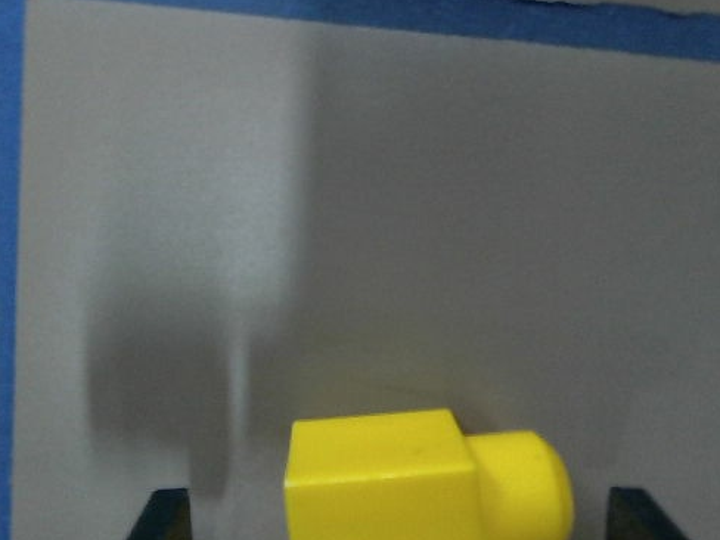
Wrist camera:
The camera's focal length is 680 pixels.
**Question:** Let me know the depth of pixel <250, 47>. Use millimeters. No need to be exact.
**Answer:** Somewhere near 147 mm.

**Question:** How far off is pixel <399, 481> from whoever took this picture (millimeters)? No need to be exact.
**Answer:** Maybe 135 mm.

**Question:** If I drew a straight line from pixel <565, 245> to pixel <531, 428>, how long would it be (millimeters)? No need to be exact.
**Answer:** It's about 44 mm.

